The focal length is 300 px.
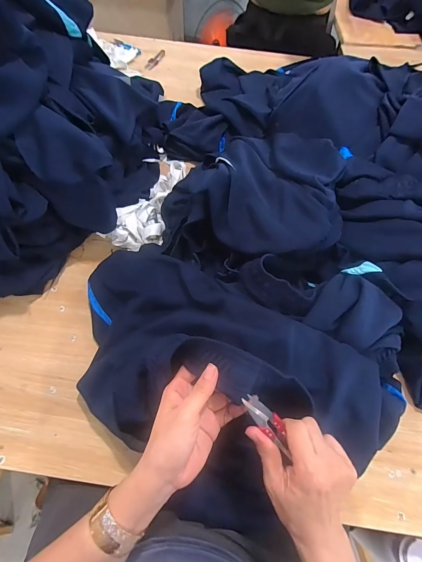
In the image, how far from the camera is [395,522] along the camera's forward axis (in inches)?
16.04

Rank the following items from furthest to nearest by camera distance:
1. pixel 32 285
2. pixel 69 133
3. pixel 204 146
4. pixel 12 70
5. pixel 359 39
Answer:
pixel 359 39 > pixel 204 146 > pixel 32 285 > pixel 69 133 > pixel 12 70

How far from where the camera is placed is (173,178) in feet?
2.16

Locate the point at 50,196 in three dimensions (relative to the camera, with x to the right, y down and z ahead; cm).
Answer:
(-24.9, -13.1, 46.3)

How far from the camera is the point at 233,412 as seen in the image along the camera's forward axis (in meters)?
0.32

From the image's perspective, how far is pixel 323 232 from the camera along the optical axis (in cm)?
42.9

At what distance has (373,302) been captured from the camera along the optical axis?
41.7 cm

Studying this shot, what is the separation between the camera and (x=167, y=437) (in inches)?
10.70

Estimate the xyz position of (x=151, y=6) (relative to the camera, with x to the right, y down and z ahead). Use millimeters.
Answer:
(-318, -1470, 1598)

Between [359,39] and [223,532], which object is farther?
[359,39]

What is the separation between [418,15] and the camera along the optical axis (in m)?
1.04

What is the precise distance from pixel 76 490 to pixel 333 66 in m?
0.82

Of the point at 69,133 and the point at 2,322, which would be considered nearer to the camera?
the point at 69,133

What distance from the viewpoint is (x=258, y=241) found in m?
0.47

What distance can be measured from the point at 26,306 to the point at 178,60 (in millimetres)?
824

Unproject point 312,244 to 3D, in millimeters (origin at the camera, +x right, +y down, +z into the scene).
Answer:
(148, -53, 434)

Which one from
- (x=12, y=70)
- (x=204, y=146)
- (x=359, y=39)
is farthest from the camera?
(x=359, y=39)

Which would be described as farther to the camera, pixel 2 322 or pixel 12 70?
pixel 2 322

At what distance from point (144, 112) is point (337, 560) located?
0.71m

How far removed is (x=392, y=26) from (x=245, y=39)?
0.54m

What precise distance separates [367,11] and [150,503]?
1572 millimetres

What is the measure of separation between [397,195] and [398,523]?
0.46m

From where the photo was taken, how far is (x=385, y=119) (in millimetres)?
511
